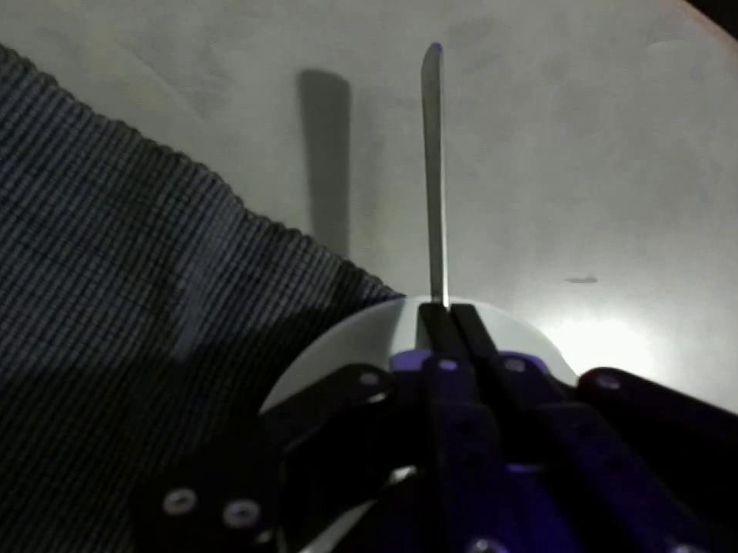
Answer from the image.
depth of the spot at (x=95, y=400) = 6 inches.
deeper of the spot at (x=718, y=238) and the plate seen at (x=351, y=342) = The spot at (x=718, y=238).
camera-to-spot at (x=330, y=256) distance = 7 inches.
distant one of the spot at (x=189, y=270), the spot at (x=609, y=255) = The spot at (x=609, y=255).
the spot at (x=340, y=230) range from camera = 8 inches.
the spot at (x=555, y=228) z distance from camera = 9 inches.
